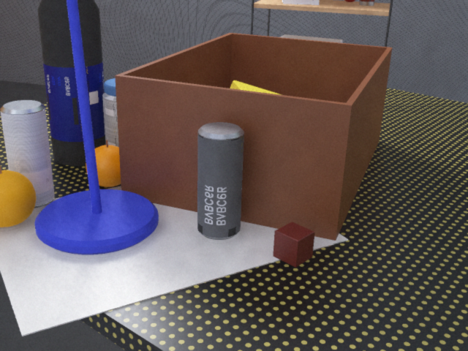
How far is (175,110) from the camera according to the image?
27.14 inches

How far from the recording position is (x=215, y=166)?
0.62 m

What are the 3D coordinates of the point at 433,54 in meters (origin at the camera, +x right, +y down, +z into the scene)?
(1.277, -0.772, 3.534)

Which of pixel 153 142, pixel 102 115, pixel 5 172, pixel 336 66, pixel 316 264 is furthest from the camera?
pixel 336 66

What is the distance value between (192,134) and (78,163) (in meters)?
0.26

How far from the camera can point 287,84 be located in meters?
1.04

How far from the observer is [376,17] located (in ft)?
11.63

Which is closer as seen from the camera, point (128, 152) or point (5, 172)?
point (5, 172)

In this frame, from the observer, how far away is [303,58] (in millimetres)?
1007

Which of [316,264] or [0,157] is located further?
[0,157]

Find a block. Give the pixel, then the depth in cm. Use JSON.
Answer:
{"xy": [293, 244], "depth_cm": 60.8}

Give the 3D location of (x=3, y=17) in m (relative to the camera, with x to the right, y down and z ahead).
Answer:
(-1.782, -1.223, 4.275)

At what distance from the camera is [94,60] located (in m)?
0.83

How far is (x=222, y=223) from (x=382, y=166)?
1.202 ft

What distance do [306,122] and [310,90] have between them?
0.41 meters

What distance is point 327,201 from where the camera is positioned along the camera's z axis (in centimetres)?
65.9

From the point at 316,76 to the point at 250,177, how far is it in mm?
395

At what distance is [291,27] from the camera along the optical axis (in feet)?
12.18
